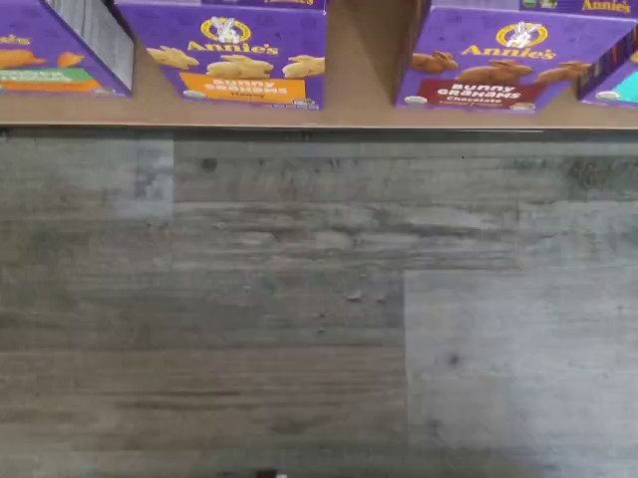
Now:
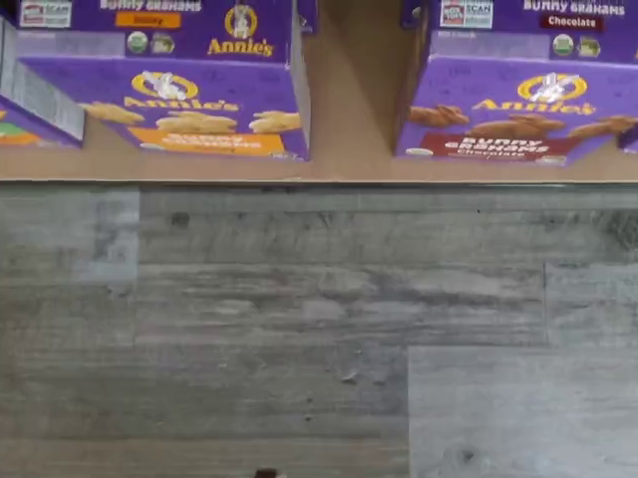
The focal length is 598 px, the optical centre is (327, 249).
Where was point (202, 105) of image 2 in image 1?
[250, 48]
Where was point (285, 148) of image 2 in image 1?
[306, 95]
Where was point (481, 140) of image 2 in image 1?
[467, 87]
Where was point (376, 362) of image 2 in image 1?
[377, 284]
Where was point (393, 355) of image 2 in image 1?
[391, 278]
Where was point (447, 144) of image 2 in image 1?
[439, 91]
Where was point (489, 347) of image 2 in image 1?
[472, 270]
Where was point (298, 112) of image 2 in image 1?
[324, 56]
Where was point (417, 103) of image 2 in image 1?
[418, 50]
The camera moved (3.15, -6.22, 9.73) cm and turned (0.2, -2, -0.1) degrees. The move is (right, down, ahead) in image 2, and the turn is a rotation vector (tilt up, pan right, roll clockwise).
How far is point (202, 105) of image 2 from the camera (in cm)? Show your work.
Same point in image 1: (250, 48)
Lens distortion: small
Without the rotation = (250, 48) rotated by (-0.2, 2, 0.1) degrees = (272, 51)
Parallax in x = 272 - 202 = 70 px
Pixels from centre = 272 - 327 = -55 px
Depth = (focal length * move right - pixels from centre * move ahead) / parallax = (598 * 3.15 - (-55) * 9.73) / 70 = (1883.7 - (-535.15)) / 70 = 2418.85 / 70 = 34.6 cm
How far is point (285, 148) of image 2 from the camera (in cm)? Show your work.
Same point in image 1: (306, 95)
Lens distortion: small
Without the rotation = (306, 95) rotated by (-0.2, 2, 0.1) degrees = (327, 97)
Parallax in y = 97 - 148 = -51 px
Pixels from centre = 97 - 249 = -152 px
Depth = (focal length * move down - pixels from centre * move ahead) / parallax = (598 * (-6.22) - (-152) * 9.73) / (-51) = (-3719.56 - (-1478.96)) / (-51) = -2240.6 / (-51) = 43.9 cm
